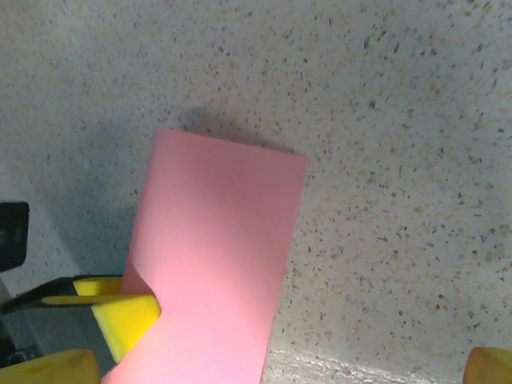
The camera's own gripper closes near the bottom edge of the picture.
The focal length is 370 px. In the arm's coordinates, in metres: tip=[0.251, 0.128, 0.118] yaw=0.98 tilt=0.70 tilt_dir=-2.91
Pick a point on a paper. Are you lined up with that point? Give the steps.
Paper: at (216, 283)
Going straight down, the gripper lands at: (394, 296)
Offset right in the picture ≈ -0.096 m
Offset up in the picture ≈ 0.003 m
Picture right, in the arm's axes = (cos(yaw), sin(yaw)) = (cos(0.98), sin(0.98)) = (0.557, 0.830)
Picture up, in the arm's axes = (-sin(yaw), cos(yaw)) = (-0.830, 0.557)
Move = offset right · picture right + offset up · picture up = -0.096 · (0.557, 0.830) + 0.003 · (-0.830, 0.557) = (-0.056, -0.078) m
Target = tip + move = (0.251, 0.128) + (-0.056, -0.078) = (0.195, 0.050) m
Length of the move = √((-0.056)² + (-0.078)²) = 0.096 m
Lined up (within 0.02 m)? 0.096 ≥ 0.02, so no
